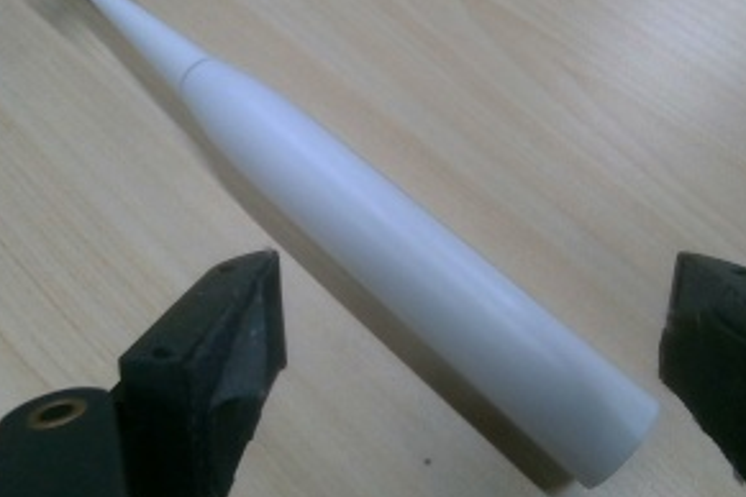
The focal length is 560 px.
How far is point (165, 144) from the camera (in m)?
0.168
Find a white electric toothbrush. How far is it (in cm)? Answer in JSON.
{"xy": [575, 406], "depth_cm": 12.4}
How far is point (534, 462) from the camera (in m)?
0.140
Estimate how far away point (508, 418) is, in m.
0.144
